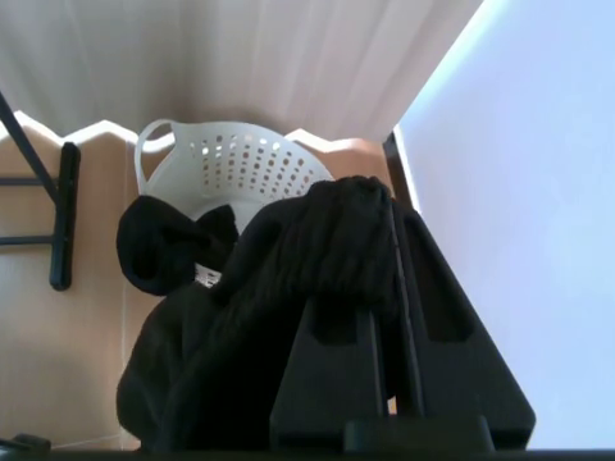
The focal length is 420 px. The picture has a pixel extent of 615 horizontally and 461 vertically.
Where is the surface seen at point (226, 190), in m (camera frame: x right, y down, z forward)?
(-0.226, -0.114, 1.207)

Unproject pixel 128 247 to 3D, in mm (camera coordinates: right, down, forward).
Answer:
(-363, 36, 888)

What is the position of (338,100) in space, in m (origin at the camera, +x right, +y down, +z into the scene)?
(0.096, -0.383, 1.224)

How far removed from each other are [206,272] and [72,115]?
678 millimetres

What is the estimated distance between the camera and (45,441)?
92.9cm

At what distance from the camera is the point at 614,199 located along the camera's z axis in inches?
26.55

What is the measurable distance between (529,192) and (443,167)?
1.043ft

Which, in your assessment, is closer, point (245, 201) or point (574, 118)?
point (574, 118)

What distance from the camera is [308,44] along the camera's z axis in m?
1.009

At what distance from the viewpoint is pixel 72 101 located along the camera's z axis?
1.145 meters

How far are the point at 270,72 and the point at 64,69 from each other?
0.491 m

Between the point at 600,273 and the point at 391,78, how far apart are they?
73.3 centimetres

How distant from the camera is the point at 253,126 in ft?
3.316

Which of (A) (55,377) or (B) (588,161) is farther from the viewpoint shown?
(A) (55,377)

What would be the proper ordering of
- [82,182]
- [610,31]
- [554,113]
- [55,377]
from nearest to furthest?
1. [610,31]
2. [554,113]
3. [55,377]
4. [82,182]

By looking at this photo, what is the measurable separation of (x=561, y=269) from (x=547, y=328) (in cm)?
13.2

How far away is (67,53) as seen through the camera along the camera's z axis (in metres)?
1.019

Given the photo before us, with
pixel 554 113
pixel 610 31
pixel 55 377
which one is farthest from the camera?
pixel 55 377

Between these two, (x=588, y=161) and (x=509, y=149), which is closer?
(x=588, y=161)

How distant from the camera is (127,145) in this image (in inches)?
49.47

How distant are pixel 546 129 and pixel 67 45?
1.071m

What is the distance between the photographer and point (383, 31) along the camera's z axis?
98.8 cm

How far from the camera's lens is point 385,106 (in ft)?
4.159
